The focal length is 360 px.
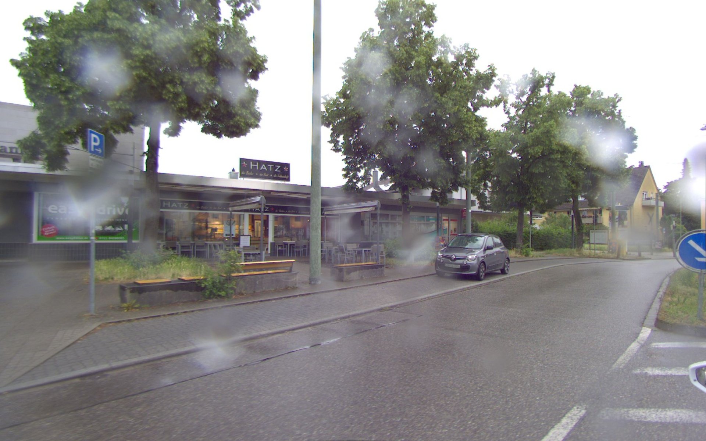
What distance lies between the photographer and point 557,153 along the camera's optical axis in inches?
983

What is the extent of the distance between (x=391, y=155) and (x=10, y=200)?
17.5m

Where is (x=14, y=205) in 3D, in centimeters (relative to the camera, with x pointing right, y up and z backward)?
(-1526, 76, -1618)

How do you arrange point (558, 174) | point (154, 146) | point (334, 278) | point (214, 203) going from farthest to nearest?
point (558, 174)
point (214, 203)
point (154, 146)
point (334, 278)

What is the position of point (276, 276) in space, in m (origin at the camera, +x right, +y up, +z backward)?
(-2.04, -1.31, -9.31)

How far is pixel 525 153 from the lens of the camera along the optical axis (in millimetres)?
25457

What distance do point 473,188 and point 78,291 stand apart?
2194 cm

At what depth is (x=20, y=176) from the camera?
1507cm

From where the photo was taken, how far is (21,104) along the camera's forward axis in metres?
14.9

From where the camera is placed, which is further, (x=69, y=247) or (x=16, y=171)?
(x=69, y=247)

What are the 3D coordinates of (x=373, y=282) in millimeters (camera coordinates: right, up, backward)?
(529, -1694, -10708)

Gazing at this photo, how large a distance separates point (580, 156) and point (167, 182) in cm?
2283

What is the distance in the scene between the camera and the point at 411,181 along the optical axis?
18.0m

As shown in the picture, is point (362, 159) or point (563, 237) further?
point (563, 237)

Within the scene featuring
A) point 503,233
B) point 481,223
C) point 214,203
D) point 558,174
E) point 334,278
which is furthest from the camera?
point 481,223

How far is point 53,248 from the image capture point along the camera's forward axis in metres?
15.7

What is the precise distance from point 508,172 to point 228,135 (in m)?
17.9

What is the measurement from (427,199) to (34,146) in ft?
68.6

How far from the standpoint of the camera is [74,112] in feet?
33.3

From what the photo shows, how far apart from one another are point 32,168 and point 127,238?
4530 millimetres

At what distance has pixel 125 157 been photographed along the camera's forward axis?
55.1 feet

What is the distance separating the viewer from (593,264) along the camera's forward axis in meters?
6.73

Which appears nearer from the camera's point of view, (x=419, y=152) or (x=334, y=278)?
(x=334, y=278)
